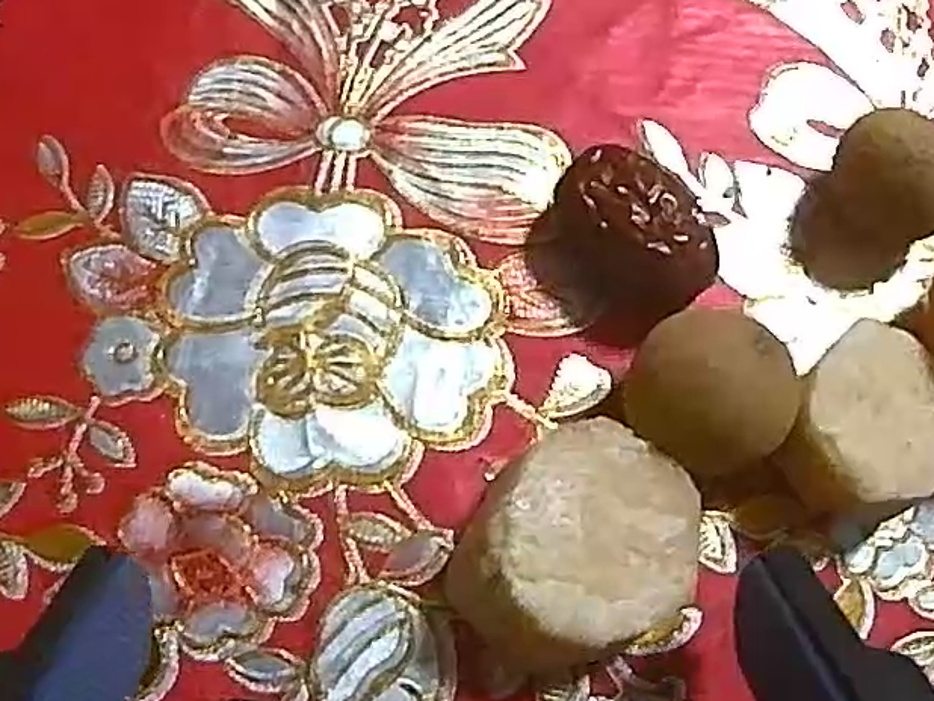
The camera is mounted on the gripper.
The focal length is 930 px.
gripper aperture needed for the pale yellow cut fruit chunk at pixel (575, 552), in cm?
About 3.5 cm
Find the distance between the pale yellow cut fruit chunk at pixel (575, 552) and the camera. In cm, please.
About 11.6 cm
